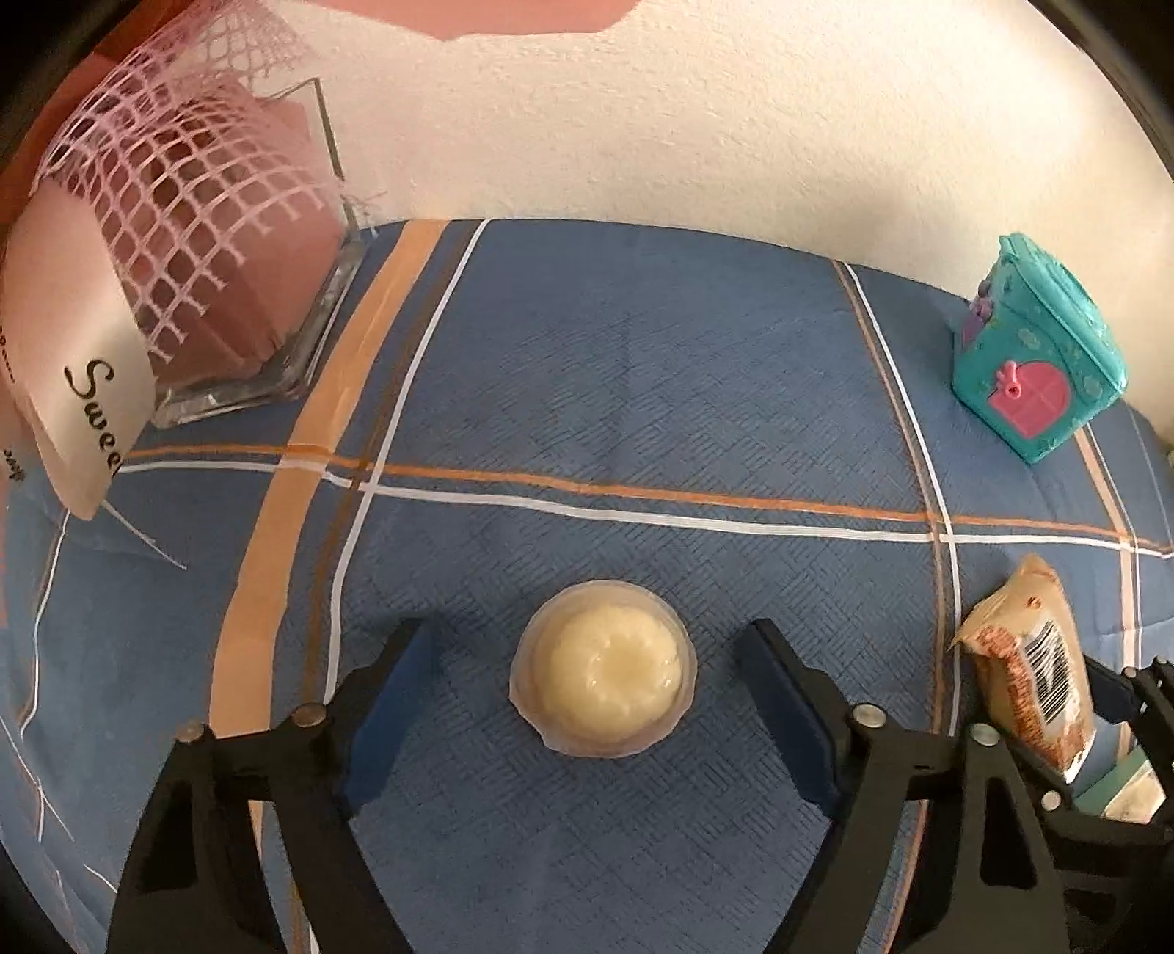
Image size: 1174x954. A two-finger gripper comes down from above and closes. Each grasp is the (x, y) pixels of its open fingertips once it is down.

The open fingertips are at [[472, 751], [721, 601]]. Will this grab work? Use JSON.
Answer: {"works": true}

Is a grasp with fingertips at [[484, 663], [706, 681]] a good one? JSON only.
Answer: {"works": true}

